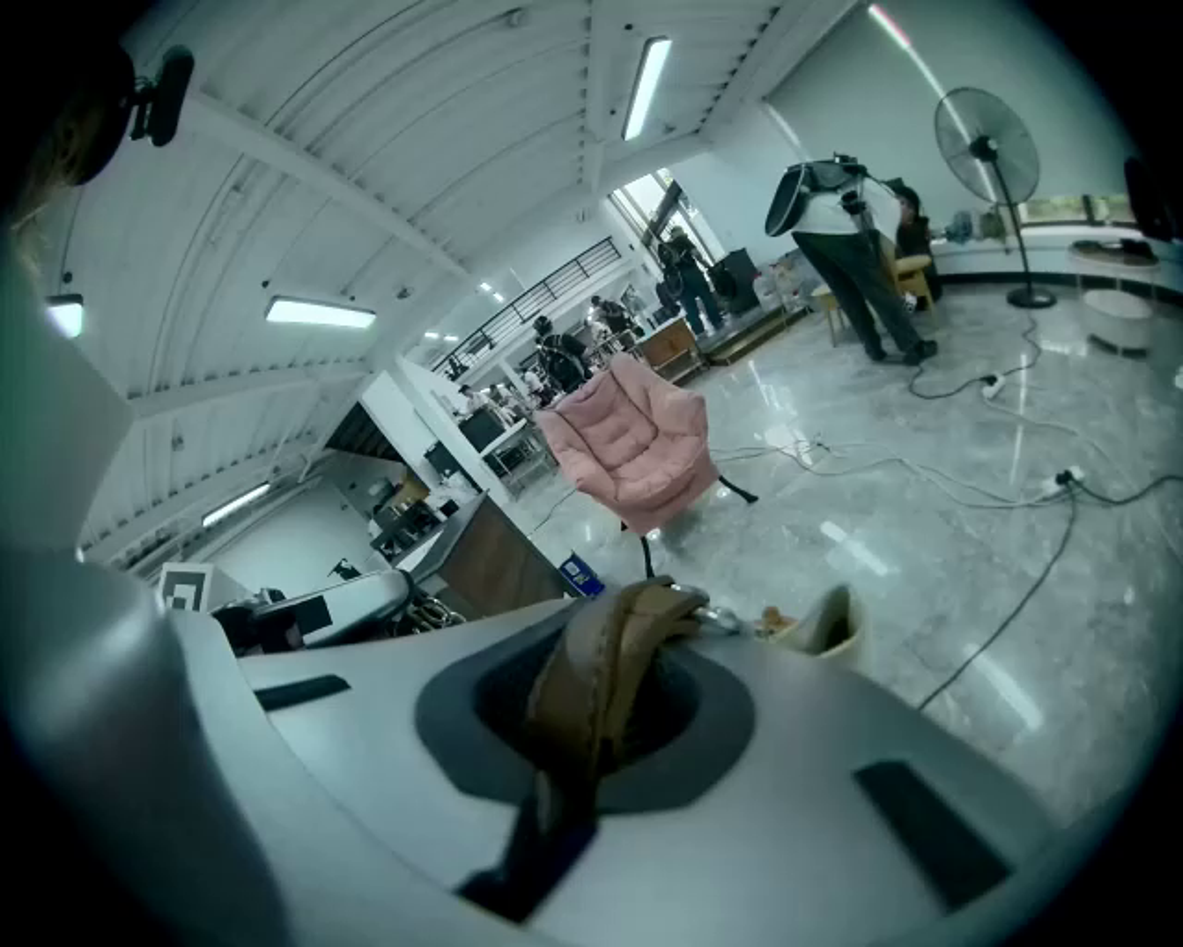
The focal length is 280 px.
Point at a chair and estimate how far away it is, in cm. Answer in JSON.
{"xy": [634, 442], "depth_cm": 138.8}
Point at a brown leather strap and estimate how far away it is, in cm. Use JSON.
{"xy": [607, 666], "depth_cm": 6.8}
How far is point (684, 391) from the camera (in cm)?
107.5
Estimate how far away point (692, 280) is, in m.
3.558
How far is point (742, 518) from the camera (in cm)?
114.9
